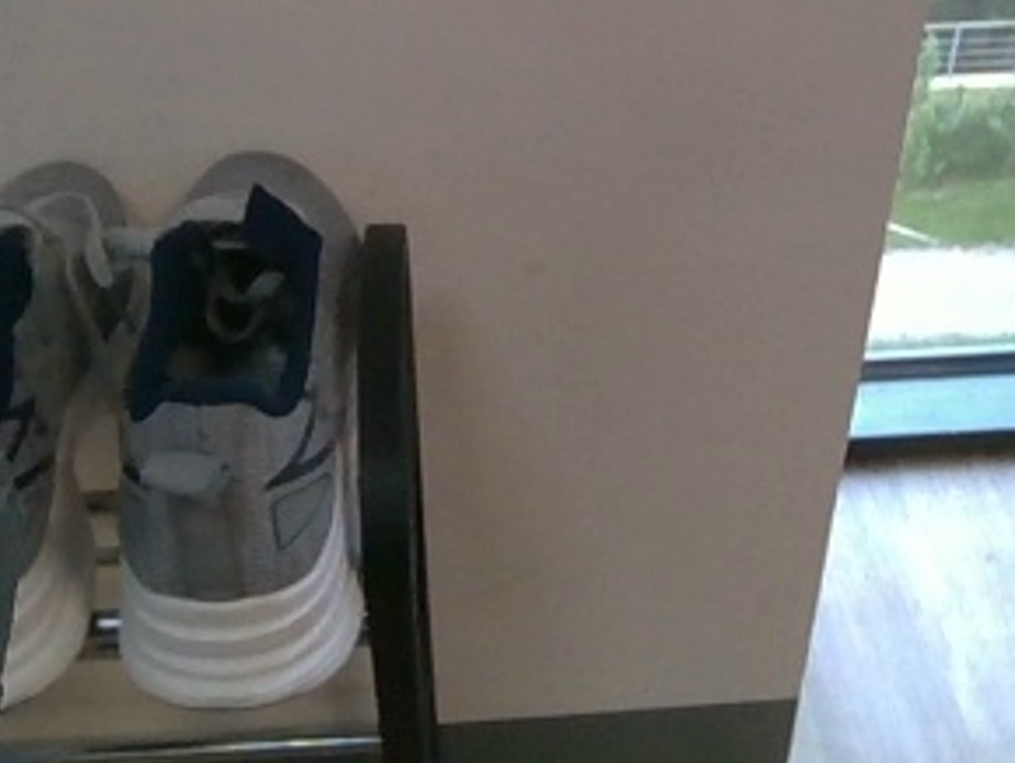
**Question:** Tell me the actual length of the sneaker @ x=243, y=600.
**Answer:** Roughly 22.2 centimetres

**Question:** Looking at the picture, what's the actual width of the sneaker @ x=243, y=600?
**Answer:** Roughly 7.4 centimetres

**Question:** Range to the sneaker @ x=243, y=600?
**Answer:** Roughly 48.4 centimetres

